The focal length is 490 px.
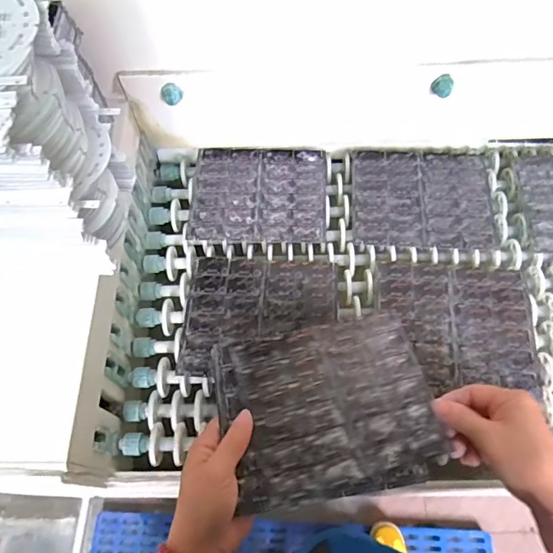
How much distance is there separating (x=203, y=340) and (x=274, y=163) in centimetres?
25.5

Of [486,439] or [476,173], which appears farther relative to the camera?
[476,173]

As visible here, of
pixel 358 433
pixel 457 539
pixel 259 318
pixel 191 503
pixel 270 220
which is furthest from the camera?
pixel 457 539

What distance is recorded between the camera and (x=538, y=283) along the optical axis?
0.565m

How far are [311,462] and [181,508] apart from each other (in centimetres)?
11.3

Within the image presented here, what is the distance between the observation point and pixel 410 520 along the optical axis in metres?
1.305

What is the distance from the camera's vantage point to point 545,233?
57.8cm

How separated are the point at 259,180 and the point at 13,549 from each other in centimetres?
138.0

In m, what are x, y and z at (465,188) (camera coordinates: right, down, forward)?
(0.237, -0.111, 0.611)

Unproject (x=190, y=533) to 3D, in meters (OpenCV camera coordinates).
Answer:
(-0.068, 0.201, 0.382)

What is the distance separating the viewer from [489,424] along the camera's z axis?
408 millimetres

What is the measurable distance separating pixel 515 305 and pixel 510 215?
133mm

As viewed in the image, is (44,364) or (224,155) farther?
(224,155)

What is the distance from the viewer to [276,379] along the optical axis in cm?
45.1

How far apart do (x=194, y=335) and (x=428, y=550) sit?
1076mm

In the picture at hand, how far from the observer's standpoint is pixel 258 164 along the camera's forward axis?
63.9 centimetres

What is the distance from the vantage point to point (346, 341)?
469 mm

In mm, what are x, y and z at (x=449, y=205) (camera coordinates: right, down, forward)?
(213, -88, 602)

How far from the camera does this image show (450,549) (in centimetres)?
125.8

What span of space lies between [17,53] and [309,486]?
37.9 centimetres

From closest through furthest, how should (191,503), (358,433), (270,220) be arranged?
1. (191,503)
2. (358,433)
3. (270,220)

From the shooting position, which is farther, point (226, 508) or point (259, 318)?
point (259, 318)

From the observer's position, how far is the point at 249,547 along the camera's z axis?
50.47 inches
